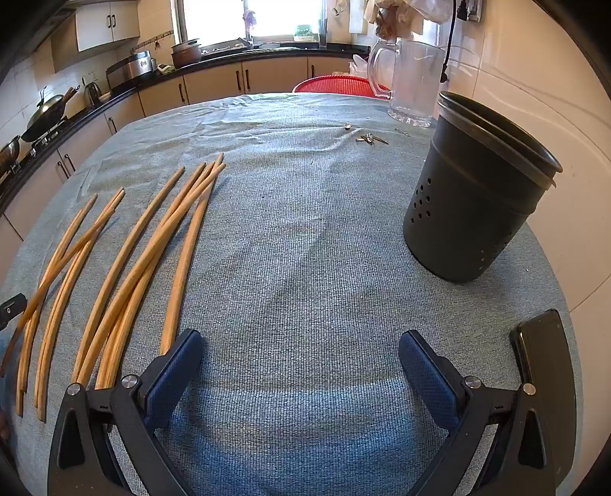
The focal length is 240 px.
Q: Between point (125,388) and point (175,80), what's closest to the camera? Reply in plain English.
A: Point (125,388) sits closer.
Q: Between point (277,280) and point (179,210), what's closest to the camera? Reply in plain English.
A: Point (277,280) sits closer.
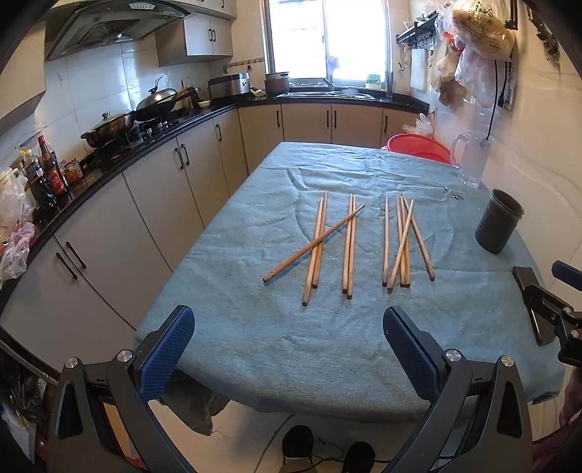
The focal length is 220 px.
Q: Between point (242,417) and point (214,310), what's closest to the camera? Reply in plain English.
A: Point (214,310) sits closer.
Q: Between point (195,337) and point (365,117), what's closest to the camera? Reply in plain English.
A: Point (195,337) sits closer.
